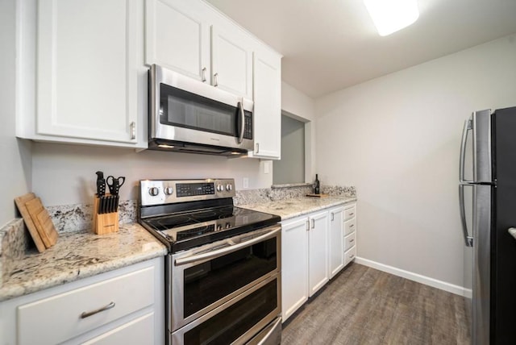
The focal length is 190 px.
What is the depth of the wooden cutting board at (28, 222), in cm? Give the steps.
Opposite edges: (28, 192), (40, 252)
Physical size ≈ 26.3 cm
Size in the image = sqrt((40 - 28)^2 + (252 - 192)^2) = 61 px
Depth = focal length * physical size / size in the image = 190 * 26.3 / 61 = 81.9 cm
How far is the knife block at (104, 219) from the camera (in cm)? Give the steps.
Opposite edges: (105, 193), (105, 234)
Physical size ≈ 23.2 cm
Size in the image = 234 - 193 = 41 px
Depth = focal length * physical size / size in the image = 190 * 23.2 / 41 = 107.5 cm
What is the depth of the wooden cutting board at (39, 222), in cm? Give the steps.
Opposite edges: (32, 199), (54, 245)
Physical size ≈ 24.0 cm
Size in the image = sqrt((54 - 32)^2 + (245 - 199)^2) = 51 px
Depth = focal length * physical size / size in the image = 190 * 24.0 / 51 = 89.4 cm
